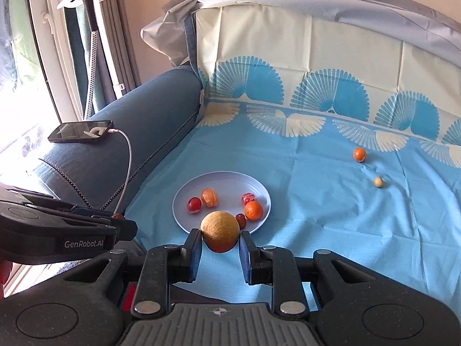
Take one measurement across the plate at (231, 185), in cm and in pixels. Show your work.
Actual size ≈ 20.1 cm
Edges: (172, 201), (270, 202)
Apparent size = √((270 − 172)² + (202 − 201)²) = 98 px
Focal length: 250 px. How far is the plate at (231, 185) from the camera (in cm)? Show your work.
Depth = focal length × actual size / apparent size = 250 × 20.1 / 98 = 51.3 cm
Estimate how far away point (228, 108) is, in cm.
84.7
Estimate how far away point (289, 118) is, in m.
0.779
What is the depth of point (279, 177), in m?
0.580
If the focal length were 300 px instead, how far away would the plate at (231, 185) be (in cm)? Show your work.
Depth = focal length × actual size / apparent size = 300 × 20.1 / 98 = 61.5 cm
